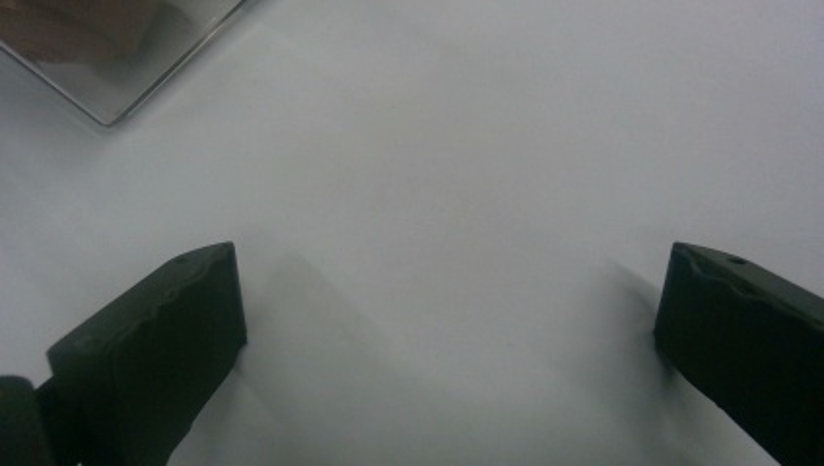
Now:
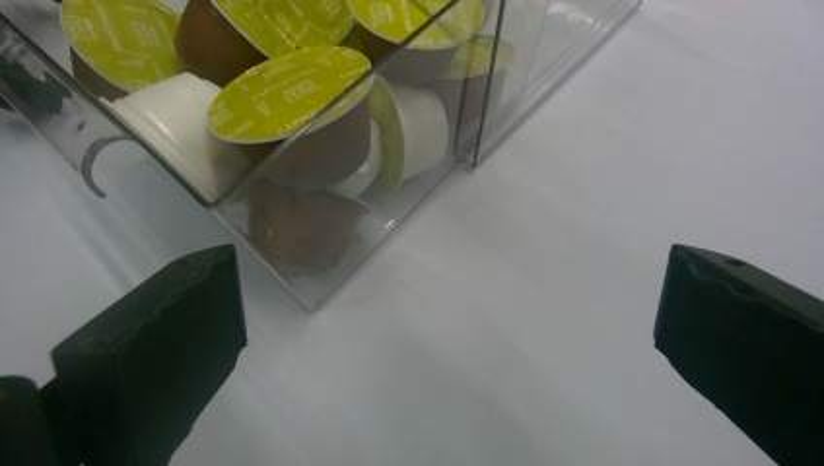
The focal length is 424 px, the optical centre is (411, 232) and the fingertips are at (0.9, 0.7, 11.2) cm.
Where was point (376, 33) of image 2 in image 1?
out of view
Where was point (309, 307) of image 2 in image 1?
[102, 122]
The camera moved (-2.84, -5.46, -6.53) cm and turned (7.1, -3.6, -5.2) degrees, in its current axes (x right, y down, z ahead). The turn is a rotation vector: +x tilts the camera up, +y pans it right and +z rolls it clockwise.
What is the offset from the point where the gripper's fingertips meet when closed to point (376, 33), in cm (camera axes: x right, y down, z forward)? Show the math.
Match in image 1: out of view, so can't triangulate
Depth by eye ≈ 15.1 cm
Right of the camera = (x - centre x) × depth / focal length = (376 - 411) × 15.1 / 424 = -1.2 cm
Down from the camera = (y - centre y) × depth / focal length = (33 - 232) × 15.1 / 424 = -7.1 cm
From the fingertips = (right, down, depth) - fingertips = (-1.2, -7.1, 15.1) - (0.9, 0.7, 11.2) = (-2.1, -7.8, 3.9) cm
Is that point where the fingertips would close? no
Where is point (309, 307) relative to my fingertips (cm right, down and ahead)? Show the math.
Match in image 1: (102, 122)
Lens distortion: small
With the camera's turn undone = (102, 122) rotated by (-7.1, 3.6, 5.2) degrees = (157, 156)
Parallax in x = 157 - 309 = -152 px
Pixels from centre = 157 - 411 = -254 px
Depth = (focal length × move right - pixels from centre × move ahead) / parallax = (424 × (-2.84) - (-254) × (-6.53)) / (-152) = (-1204.16 - 1658.62) / (-152) = -2862.78 / (-152) = 18.8 cm
Right of the camera = (x - centre x) × depth / focal length = (309 - 411) × 18.8 / 424 = -4.5 cm
Down from the camera = (y - centre y) × depth / focal length = (307 - 232) × 18.8 / 424 = 3.3 cm
From the fingertips = (right, down, depth) - fingertips = (-4.5, 3.3, 18.8) - (0.9, 0.7, 11.2) = (-5.4, 2.6, 7.6) cm
Is that point where the fingertips would close? no
